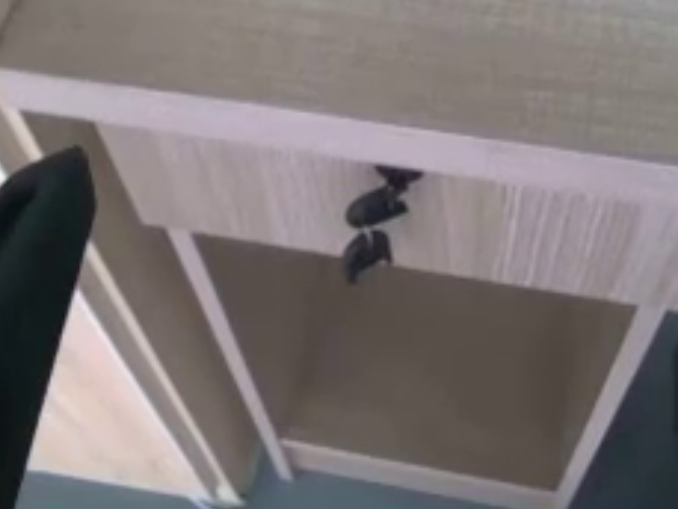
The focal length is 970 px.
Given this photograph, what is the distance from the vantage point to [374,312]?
961 millimetres

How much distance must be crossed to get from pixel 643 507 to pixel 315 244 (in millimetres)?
613

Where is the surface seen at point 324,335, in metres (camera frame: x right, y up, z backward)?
(-0.016, -0.079, -0.950)

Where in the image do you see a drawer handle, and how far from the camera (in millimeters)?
[377, 220], 424 millimeters

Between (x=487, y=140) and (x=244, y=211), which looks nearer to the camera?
(x=487, y=140)

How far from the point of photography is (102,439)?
2.629 feet

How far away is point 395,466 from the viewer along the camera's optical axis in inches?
35.54

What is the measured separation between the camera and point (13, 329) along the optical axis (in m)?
0.104

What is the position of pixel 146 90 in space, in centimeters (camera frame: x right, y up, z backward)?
(-7.7, 6.5, -38.5)

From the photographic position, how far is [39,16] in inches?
16.03

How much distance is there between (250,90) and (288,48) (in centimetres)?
2.6

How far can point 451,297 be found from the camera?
38.23 inches

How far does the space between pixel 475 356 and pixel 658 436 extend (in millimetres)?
224

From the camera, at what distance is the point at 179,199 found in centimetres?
48.9

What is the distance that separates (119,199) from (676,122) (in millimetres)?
300

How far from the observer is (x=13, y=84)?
0.400 metres

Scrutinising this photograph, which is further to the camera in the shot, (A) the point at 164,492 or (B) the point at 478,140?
(A) the point at 164,492

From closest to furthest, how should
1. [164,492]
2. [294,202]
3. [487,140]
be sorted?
[487,140], [294,202], [164,492]
